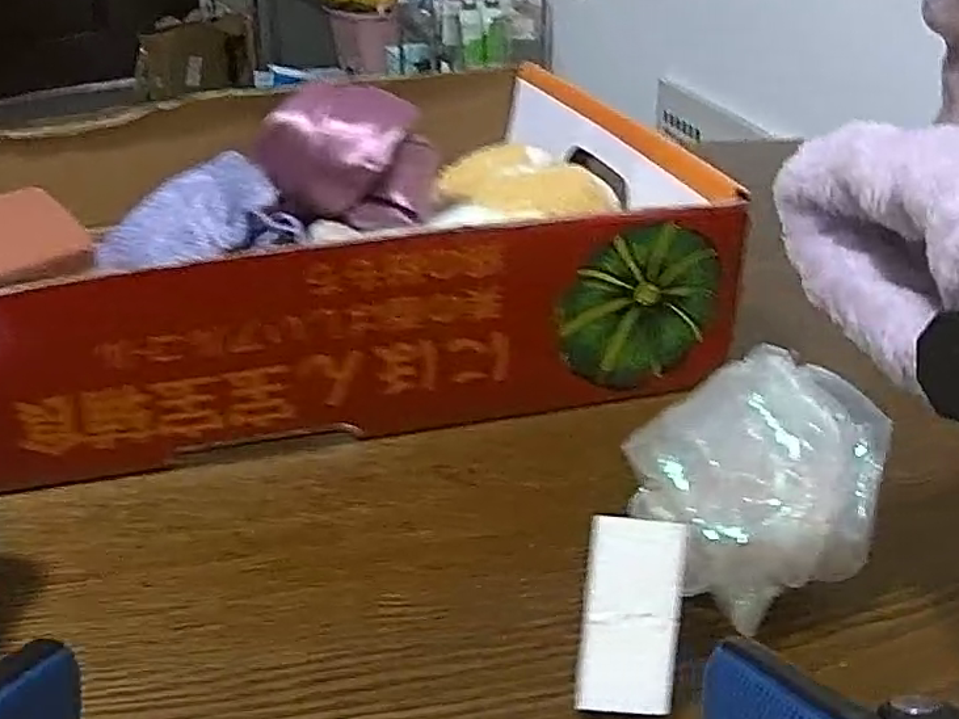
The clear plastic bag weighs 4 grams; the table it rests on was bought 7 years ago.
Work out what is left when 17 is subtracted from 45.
Subtracting 17 from 45 leaves 28.

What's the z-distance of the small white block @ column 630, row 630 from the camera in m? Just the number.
0.202

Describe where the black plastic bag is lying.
The plastic bag is clear, not black; it's on the table.

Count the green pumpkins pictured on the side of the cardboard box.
There is one green pumpkin pictured on the box.

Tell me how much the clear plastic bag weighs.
The clear plastic bag weighs 4 grams.

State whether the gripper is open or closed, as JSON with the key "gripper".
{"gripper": "open"}

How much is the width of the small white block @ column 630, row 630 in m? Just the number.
0.021

